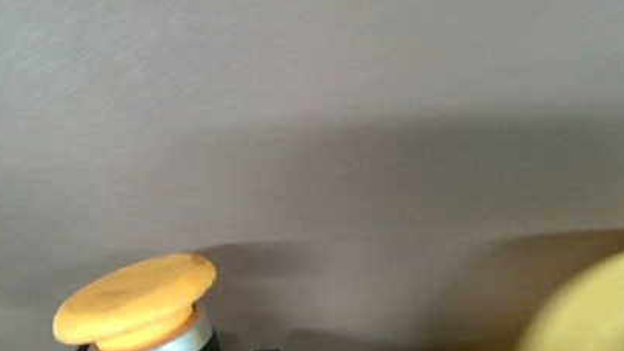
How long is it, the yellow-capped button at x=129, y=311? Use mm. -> Roughly 38mm at its longest.
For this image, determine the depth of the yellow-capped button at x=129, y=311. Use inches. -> I'd say 5.2in.
